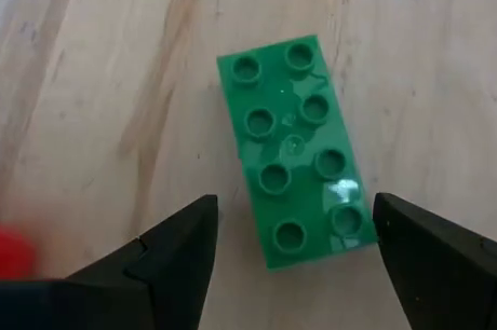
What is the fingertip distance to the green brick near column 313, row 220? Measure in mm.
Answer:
It's 15 millimetres.
